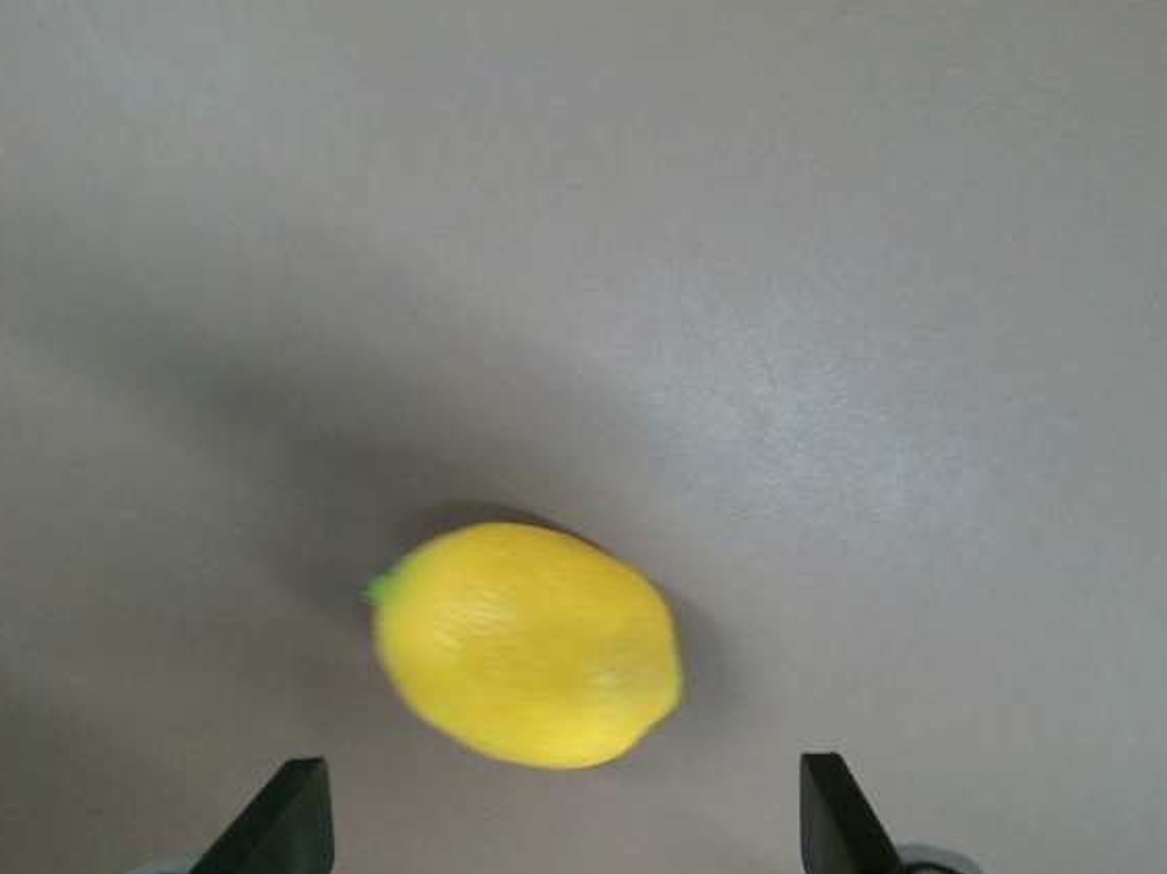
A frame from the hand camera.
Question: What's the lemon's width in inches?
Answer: roughly 3.2 inches

